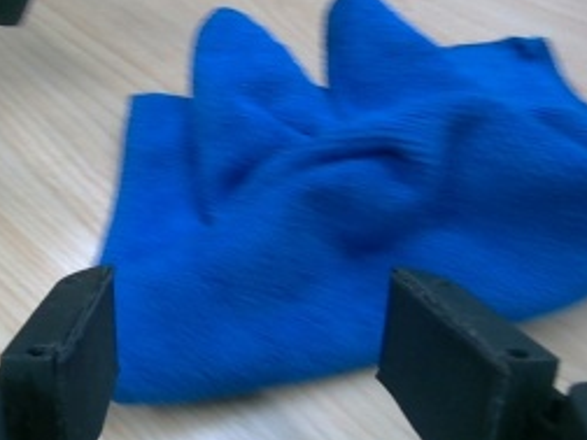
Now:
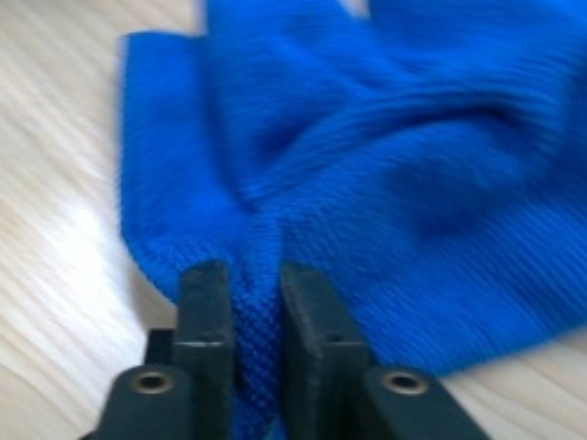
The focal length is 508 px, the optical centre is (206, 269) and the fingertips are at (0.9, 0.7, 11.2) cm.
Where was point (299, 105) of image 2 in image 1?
[254, 150]
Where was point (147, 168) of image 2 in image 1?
[135, 200]
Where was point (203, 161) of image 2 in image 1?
[182, 194]
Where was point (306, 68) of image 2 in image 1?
[260, 121]
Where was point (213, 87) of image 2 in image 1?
[192, 137]
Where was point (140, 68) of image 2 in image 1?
[140, 122]
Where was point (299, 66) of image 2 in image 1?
[255, 119]
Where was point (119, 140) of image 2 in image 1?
[118, 184]
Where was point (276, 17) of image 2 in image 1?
[243, 82]
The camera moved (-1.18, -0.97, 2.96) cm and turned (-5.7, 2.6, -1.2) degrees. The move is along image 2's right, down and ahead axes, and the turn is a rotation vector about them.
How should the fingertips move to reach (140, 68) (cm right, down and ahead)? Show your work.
In image 1: (140, 122)
Lens distortion: small
With the camera's turn undone = (140, 122) rotated by (5.7, -2.6, 1.2) degrees = (117, 62)
Parallax in x = 117 − 140 = -23 px
Pixels from centre = 117 − 206 = -89 px
Depth = (focal length × move right − pixels from centre × move ahead) ÷ parallax = (508 × (-1.18) − (-89) × 2.96) ÷ (-23) = (-599.44 − (-263.44)) ÷ (-23) = -336 ÷ (-23) = 14.6 cm
Right of the camera = (x − centre x) × depth ÷ focal length = (140 − 206) × 14.6 ÷ 508 = -1.9 cm
Down from the camera = (y − centre y) × depth ÷ focal length = (68 − 269) × 14.6 ÷ 508 = -5.8 cm
Offset = (right, down, depth) − fingertips = (-1.9, -5.8, 14.6) − (0.9, 0.7, 11.2) = (-2.8, -6.5, 3.4) cm
Would closing now pinch that exact spot? no
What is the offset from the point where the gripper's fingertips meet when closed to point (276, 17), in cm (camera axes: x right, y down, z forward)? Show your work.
In image 1: (243, 82)
Lens distortion: small
With the camera's turn undone = (243, 82) rotated by (5.7, -2.6, 1.2) degrees = (226, 23)
Parallax in x = 226 − 276 = -50 px
Pixels from centre = 226 − 206 = 20 px
Depth = (focal length × move right − pixels from centre × move ahead) ÷ parallax = (508 × (-1.18) − 20 × 2.96) ÷ (-50) = (-599.44 − 59.2) ÷ (-50) = -658.64 ÷ (-50) = 13.2 cm
Right of the camera = (x − centre x) × depth ÷ focal length = (276 − 206) × 13.2 ÷ 508 = 1.8 cm
Down from the camera = (y − centre y) × depth ÷ focal length = (17 − 269) × 13.2 ÷ 508 = -6.5 cm
Offset = (right, down, depth) − fingertips = (1.8, -6.5, 13.2) − (0.9, 0.7, 11.2) = (0.9, -7.2, 2.0) cm
Would closing now pinch that exact spot? no
